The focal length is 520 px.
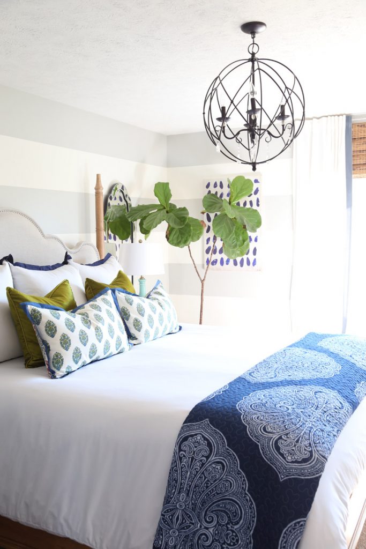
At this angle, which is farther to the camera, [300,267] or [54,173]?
[300,267]

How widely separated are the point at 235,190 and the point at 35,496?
3.31m

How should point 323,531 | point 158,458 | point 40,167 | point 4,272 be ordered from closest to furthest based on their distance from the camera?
point 323,531
point 158,458
point 4,272
point 40,167

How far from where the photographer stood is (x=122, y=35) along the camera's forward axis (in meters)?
2.84

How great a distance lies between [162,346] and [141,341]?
0.13 meters

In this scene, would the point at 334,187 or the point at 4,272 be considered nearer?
the point at 4,272

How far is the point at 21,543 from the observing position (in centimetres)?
223

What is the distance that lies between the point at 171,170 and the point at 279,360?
3.46 meters

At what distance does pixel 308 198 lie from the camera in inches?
194

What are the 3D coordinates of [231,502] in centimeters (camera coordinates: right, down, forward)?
(16, 76, 175)

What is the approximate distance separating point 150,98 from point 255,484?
127 inches

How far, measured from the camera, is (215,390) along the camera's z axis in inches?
87.8

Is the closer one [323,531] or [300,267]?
[323,531]

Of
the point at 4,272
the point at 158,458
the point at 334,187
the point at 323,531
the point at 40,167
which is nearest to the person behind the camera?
the point at 323,531

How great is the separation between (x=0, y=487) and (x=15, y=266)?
1.35 meters

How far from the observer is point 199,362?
8.80ft

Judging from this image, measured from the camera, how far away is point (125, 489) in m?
1.93

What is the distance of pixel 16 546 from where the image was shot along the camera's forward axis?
7.38ft

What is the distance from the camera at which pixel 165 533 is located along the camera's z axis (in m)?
1.81

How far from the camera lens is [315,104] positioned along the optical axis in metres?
4.39

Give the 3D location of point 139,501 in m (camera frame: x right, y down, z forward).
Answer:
(-0.16, 0.82, 1.90)

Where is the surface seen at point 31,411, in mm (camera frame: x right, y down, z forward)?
(-637, 575, 2199)

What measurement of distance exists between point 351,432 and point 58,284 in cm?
178
